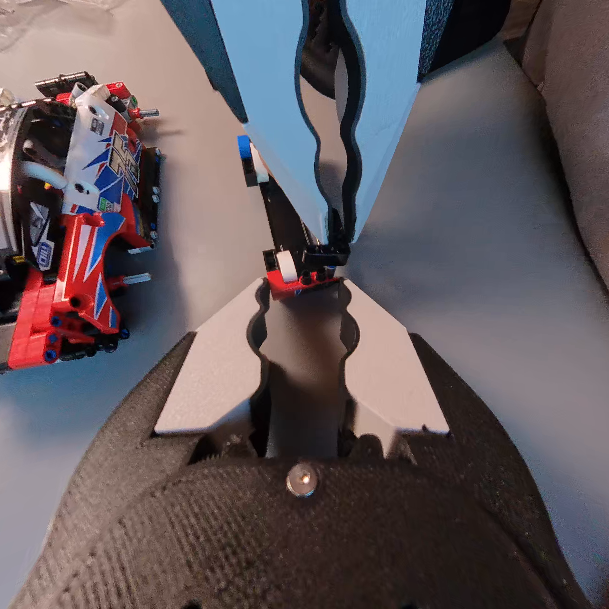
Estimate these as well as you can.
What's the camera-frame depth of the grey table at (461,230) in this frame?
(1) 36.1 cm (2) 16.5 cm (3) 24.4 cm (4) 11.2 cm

2

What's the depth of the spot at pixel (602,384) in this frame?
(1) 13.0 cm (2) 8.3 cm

1

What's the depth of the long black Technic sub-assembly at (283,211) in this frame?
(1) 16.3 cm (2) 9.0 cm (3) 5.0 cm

1

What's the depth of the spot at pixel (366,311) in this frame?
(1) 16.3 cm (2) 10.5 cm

2

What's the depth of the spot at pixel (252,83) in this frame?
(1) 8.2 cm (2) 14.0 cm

1

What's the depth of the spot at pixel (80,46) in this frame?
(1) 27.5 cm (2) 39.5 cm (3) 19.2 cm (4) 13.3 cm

1

